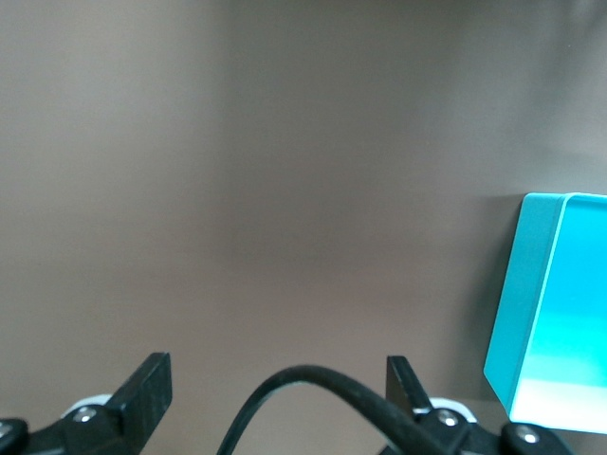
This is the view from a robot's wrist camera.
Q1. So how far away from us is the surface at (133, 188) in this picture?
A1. 487 millimeters

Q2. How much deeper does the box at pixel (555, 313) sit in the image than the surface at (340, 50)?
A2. 74 millimeters

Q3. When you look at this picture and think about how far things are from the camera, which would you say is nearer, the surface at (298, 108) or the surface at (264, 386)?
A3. the surface at (264, 386)

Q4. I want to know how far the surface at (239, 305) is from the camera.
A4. 518 millimeters

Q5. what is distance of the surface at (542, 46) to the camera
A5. 449 millimeters

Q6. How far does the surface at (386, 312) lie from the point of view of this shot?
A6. 517 millimeters

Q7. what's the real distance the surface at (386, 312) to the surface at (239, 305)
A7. 208 millimeters

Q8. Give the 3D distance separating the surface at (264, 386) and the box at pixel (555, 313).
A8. 493 millimeters

